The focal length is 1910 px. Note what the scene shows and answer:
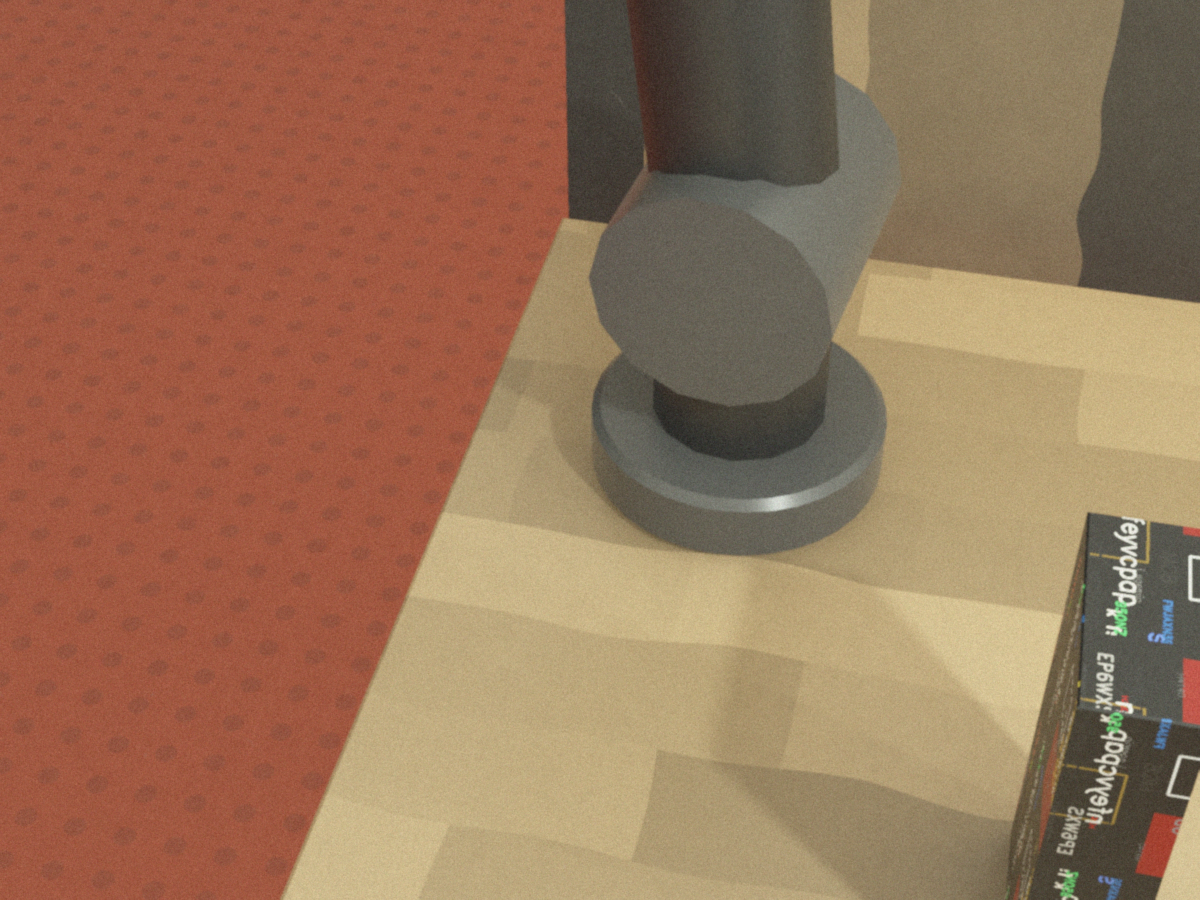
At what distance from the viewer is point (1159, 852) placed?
0.602 meters

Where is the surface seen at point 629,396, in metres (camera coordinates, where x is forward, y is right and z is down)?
(0.882, 0.014, -0.025)

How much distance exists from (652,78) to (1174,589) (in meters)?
0.283

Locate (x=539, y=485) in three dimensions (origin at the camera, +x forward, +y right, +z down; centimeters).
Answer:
(88.9, -2.8, 1.7)

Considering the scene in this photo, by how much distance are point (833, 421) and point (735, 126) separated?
0.600 feet

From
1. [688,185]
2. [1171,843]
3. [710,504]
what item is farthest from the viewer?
[710,504]

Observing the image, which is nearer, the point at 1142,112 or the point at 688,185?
the point at 688,185

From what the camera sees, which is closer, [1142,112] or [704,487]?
[704,487]

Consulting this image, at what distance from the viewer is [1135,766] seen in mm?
577

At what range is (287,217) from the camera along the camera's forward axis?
2.508 meters

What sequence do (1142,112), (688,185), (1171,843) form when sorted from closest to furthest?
(1171,843) < (688,185) < (1142,112)

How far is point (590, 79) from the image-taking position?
3.427 ft

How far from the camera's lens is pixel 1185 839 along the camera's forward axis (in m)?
0.743

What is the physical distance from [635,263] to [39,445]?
1.561 meters

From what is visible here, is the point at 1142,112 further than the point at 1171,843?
Yes

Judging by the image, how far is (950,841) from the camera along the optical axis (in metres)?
0.743

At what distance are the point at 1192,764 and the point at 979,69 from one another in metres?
0.507

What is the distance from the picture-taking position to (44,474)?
84.72 inches

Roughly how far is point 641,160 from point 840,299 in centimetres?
33.1

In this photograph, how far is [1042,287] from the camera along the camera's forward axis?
997mm

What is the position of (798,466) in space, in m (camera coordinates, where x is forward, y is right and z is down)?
(0.847, 0.088, 0.007)

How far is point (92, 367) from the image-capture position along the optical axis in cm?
228.8

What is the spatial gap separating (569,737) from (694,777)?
2.14 inches
